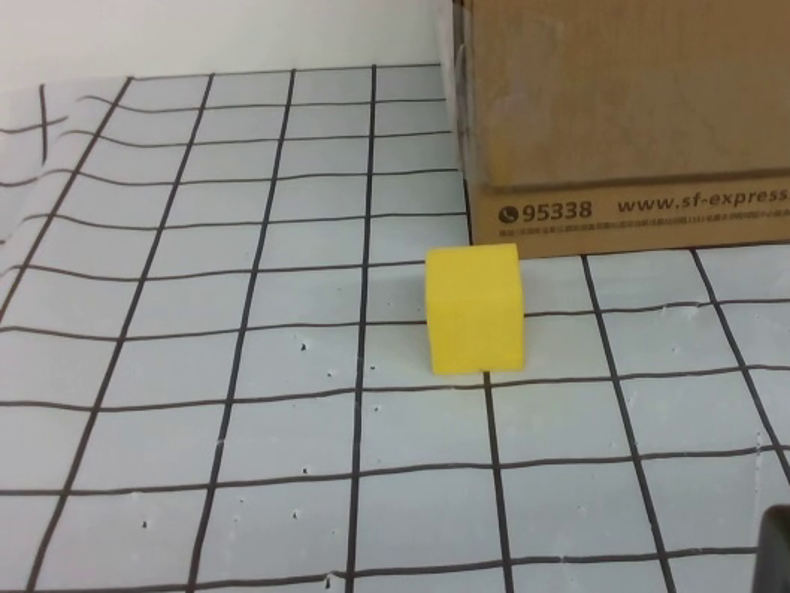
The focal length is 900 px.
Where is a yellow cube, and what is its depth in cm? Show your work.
Position in the image: (475, 308)
Opposite edges: (471, 245), (478, 370)
Size in pixels = sqrt((478 - 471)^2 + (370 - 245)^2) = 125 px
Physical size ≈ 4.9 cm
Distance = focal length * physical size / size in pixels = 900 * 4.9 / 125 = 35.3 cm
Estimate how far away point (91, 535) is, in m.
0.298
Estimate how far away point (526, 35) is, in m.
0.330
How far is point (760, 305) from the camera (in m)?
0.378
